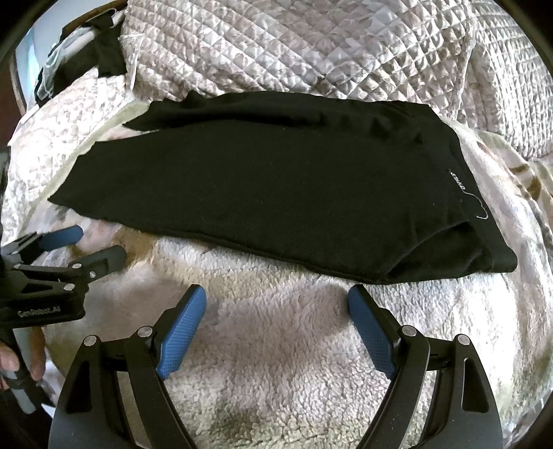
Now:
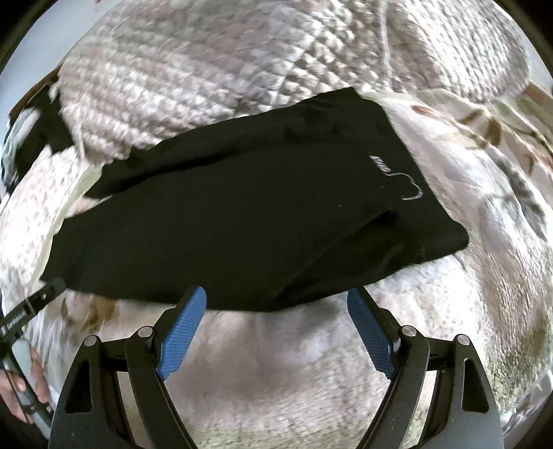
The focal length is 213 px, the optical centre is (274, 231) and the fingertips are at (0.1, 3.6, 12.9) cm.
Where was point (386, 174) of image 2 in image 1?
[463, 191]
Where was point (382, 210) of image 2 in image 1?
[462, 220]
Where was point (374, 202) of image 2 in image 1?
[456, 211]
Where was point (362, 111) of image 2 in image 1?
[439, 131]
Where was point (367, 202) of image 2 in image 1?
[451, 210]
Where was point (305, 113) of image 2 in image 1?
[389, 114]
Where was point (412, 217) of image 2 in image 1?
[484, 233]
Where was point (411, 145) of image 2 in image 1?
[476, 175]
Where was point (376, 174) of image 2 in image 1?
[456, 188]
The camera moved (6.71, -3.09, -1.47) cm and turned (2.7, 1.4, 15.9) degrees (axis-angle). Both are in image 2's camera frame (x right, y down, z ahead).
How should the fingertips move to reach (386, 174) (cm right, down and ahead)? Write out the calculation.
In image 1: (463, 191)
Lens distortion: too large to triangulate
Depth ≈ 17.1 cm
Right of the camera ≈ 10.2 cm
Down from the camera ≈ -5.2 cm
Offset = (right, down, depth) − fingertips = (10.2, -5.2, 17.1) − (0.1, 3.6, 12.9) = (10.1, -8.8, 4.2) cm
Would the fingertips close on that exact spot? no
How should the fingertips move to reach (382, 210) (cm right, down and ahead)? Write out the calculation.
In image 1: (462, 220)
Lens distortion: too large to triangulate
Depth ≈ 14.6 cm
Right of the camera ≈ 8.2 cm
Down from the camera ≈ -1.5 cm
Offset = (right, down, depth) − fingertips = (8.2, -1.5, 14.6) − (0.1, 3.6, 12.9) = (8.1, -5.1, 1.7) cm
Would the fingertips close on that exact spot? no
